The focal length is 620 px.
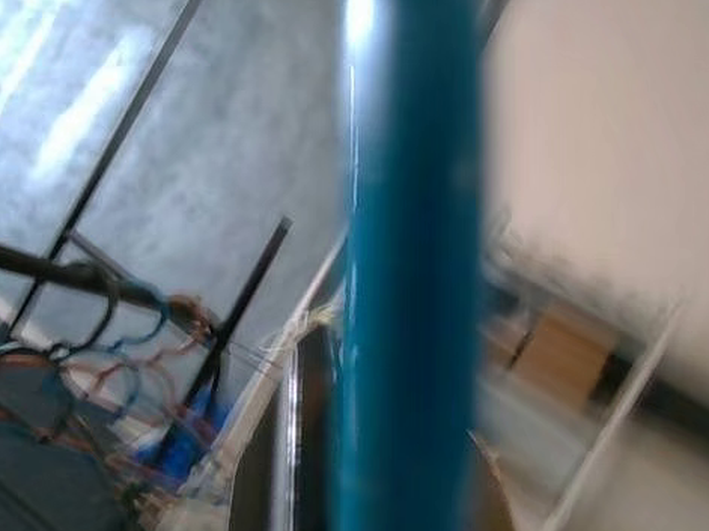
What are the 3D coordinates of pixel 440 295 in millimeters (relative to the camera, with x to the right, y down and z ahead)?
(8, 3, 61)

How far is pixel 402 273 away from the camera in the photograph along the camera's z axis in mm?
62

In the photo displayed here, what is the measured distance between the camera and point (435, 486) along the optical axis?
0.065m

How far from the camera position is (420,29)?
0.060 meters

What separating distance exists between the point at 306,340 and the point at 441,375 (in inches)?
1.40

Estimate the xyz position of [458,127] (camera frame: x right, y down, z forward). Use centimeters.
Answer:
(1.0, -1.4, 6.0)

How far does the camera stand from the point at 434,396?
0.208 feet

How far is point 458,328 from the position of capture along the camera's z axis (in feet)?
0.204

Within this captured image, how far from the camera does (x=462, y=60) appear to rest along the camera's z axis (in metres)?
0.061

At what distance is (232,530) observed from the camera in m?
0.074

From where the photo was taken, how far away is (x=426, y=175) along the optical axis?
61 mm

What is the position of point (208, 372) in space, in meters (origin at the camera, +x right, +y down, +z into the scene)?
(-0.185, 0.132, 0.753)

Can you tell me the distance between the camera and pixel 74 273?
0.511 metres
